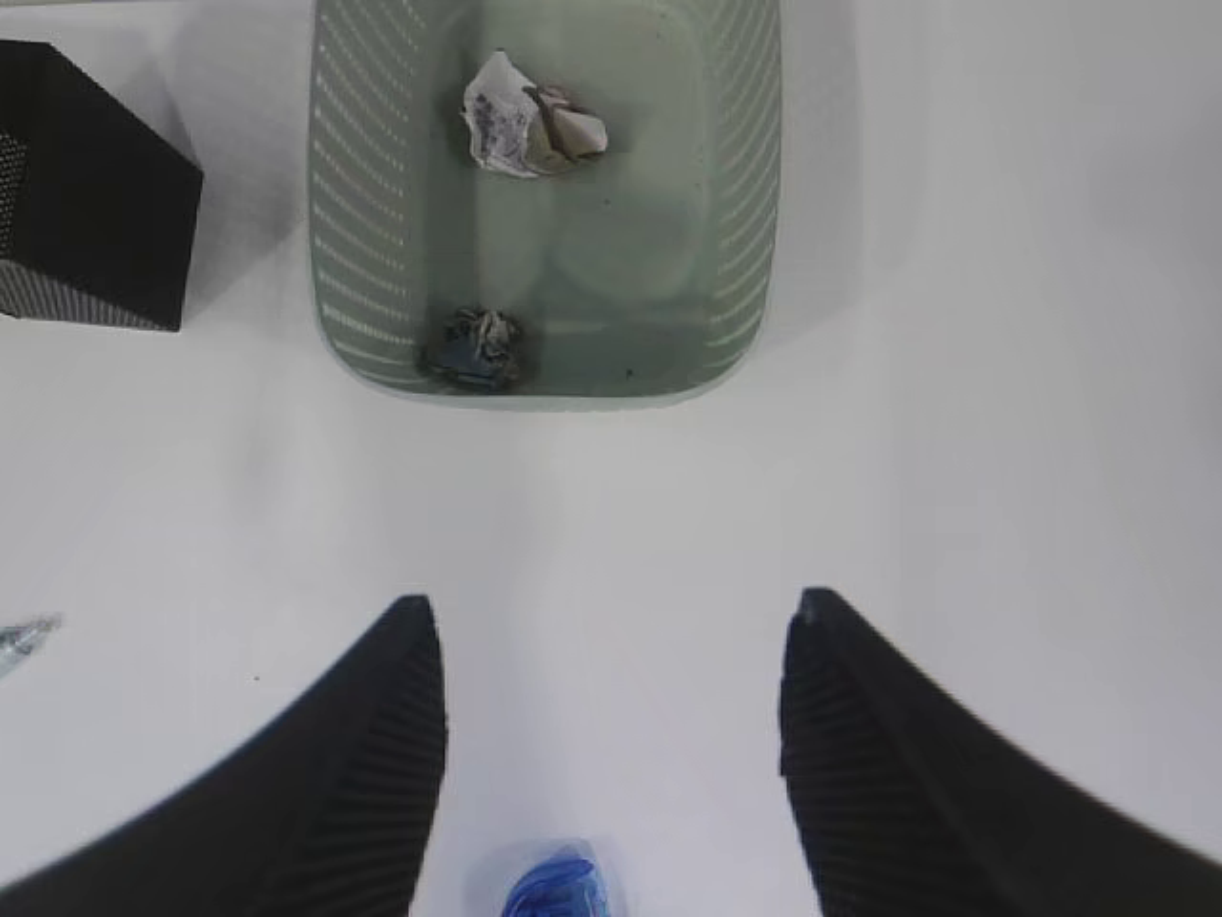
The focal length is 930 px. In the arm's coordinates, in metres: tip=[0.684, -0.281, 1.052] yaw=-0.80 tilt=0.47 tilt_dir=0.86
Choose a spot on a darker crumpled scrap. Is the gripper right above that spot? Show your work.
Darker crumpled scrap: at (472, 348)
Going straight down, the gripper lands at: (624, 509)
Gap right in the image ≈ -0.060 m
Gap up in the image ≈ 0.065 m
Image right, in the arm's axes = (cos(yaw), sin(yaw)) = (cos(-0.80), sin(-0.80)) = (0.697, -0.717)
Image up, in the arm's axes = (-sin(yaw), cos(yaw)) = (0.717, 0.697)
Move = gap right × image right + gap up × image up = -0.060 × (0.697, -0.717) + 0.065 × (0.717, 0.697) = (0.005, 0.088) m
Target = tip + move = (0.684, -0.281) + (0.005, 0.088) = (0.689, -0.193) m
Length of the move = √(0.005² + 0.088²) = 0.088 m
Lined up (within 0.02 m)? 0.088 ≥ 0.02, so no
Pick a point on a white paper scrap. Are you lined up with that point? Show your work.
White paper scrap: at (531, 115)
Going straight down, the gripper lands at: (624, 509)
Gap right in the image ≈ -0.036 m
Gap up in the image ≈ 0.157 m
Image right, in the arm's axes = (cos(yaw), sin(yaw)) = (cos(-0.80), sin(-0.80)) = (0.697, -0.717)
Image up, in the arm's axes = (-sin(yaw), cos(yaw)) = (0.717, 0.697)
Move = gap right × image right + gap up × image up = -0.036 × (0.697, -0.717) + 0.157 × (0.717, 0.697) = (0.087, 0.135) m
Target = tip + move = (0.684, -0.281) + (0.087, 0.135) = (0.771, -0.146) m
Length of the move = √(0.087² + 0.135²) = 0.161 m
Lined up (within 0.02 m)? 0.161 ≥ 0.02, so no
